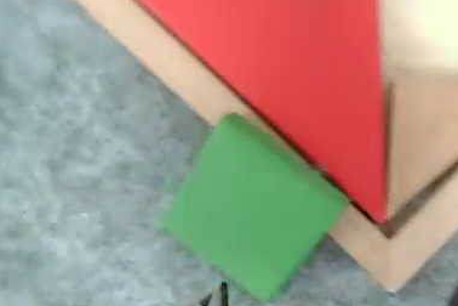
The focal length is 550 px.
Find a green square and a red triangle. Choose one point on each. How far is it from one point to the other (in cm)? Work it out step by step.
Green square: pixel (255, 205), depth ≈ 12.9 cm
Red triangle: pixel (278, 37), depth ≈ 12.5 cm
Gap across the image ≈ 3.8 cm
Depth gap = 12.9 - 12.5 = 0.4 cm
Straight-line distance = √(gap across the image² + depth gap²) = √(3.8² + 0.4²) = 3.8 cm
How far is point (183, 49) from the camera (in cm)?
12.9
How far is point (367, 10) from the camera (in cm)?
12.2
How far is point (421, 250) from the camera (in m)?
0.13
